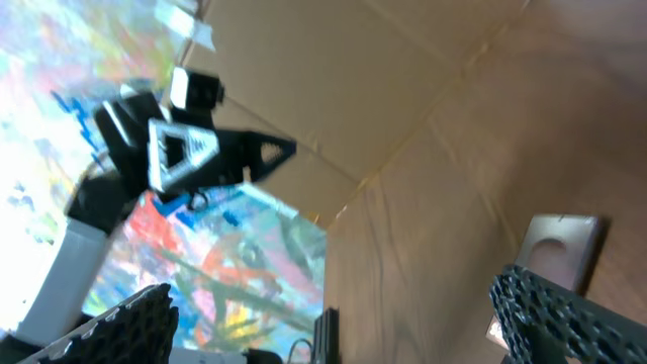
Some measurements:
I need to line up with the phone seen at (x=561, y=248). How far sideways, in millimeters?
Right by 262 mm

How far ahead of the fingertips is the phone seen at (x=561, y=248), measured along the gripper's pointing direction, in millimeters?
223 mm

